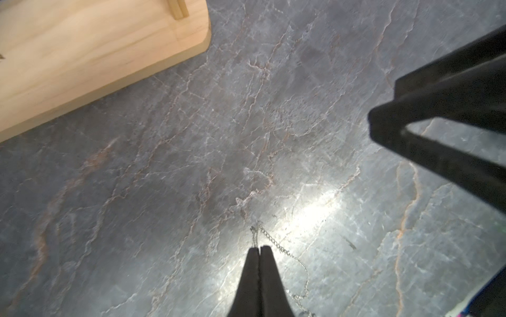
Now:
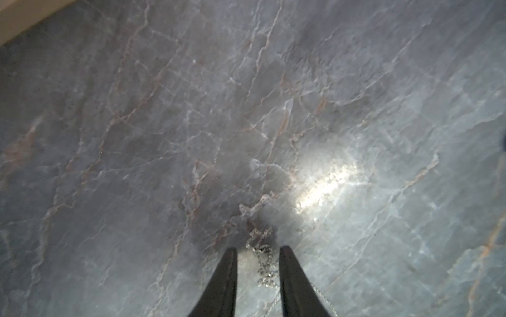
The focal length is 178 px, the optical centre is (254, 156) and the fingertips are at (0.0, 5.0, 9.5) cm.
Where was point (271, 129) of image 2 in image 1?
[257, 149]
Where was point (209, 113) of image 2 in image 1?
[220, 139]
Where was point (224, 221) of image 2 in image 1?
[225, 209]
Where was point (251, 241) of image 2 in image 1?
[243, 224]
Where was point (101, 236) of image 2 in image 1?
[140, 219]
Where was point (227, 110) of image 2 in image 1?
[231, 138]
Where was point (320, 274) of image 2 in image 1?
[290, 250]
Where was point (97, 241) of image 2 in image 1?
[137, 223]
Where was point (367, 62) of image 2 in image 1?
[311, 113]
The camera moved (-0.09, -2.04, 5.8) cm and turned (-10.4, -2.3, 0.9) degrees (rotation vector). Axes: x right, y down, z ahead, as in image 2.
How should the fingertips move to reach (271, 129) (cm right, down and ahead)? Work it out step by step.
In image 1: (257, 149)
Lens distortion: small
With the camera's turn undone = (257, 149) rotated by (10.4, 2.3, -0.9) degrees = (264, 116)
Shift in y = 116 − 129 = -13 px
Pixels from centre = 116 − 156 = -40 px
Depth = (focal length × move down − pixels from centre × move ahead) ÷ shift = (178 × (-2.04) − (-40) × 5.8) ÷ (-13) = (-363.12 − (-232)) ÷ (-13) = -131.12 ÷ (-13) = 10.1 cm
Right of the camera = (x − centre x) × depth ÷ focal length = (271 − 254) × 10.1 ÷ 178 = 1.0 cm
Down from the camera = (y − centre y) × depth ÷ focal length = (129 − 156) × 10.1 ÷ 178 = -1.5 cm
Offset = (right, down, depth) − fingertips = (1.0, -1.5, 10.1) − (0.0, 5.0, 9.5) = (1.0, -6.5, 0.6) cm
Is that point where the fingertips would close? no
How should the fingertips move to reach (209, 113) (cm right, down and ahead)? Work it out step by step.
In image 1: (220, 139)
Lens distortion: small
With the camera's turn undone = (220, 139) rotated by (10.4, 2.3, -0.9) degrees = (226, 106)
Shift in x = 226 − 209 = 17 px
Pixels from centre = 226 − 254 = -28 px
Depth = (focal length × move right − pixels from centre × move ahead) ÷ shift = (178 × (-0.09) − (-28) × 5.8) ÷ 17 = (-16.02 − (-162.4)) ÷ 17 = 146.38 ÷ 17 = 8.6 cm
Right of the camera ≈ -2.2 cm
Down from the camera ≈ -1.9 cm
Offset = (right, down, depth) − fingertips = (-2.2, -1.9, 8.6) − (0.0, 5.0, 9.5) = (-2.2, -6.9, -0.9) cm
Is that point where the fingertips would close? no
